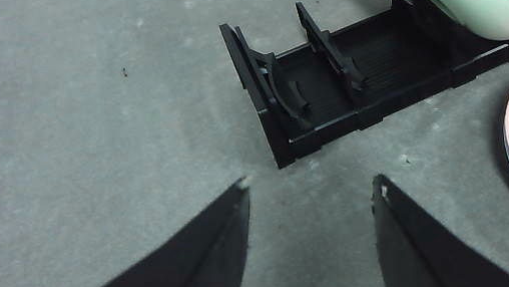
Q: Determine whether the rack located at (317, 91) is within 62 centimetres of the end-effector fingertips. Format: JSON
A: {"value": true}
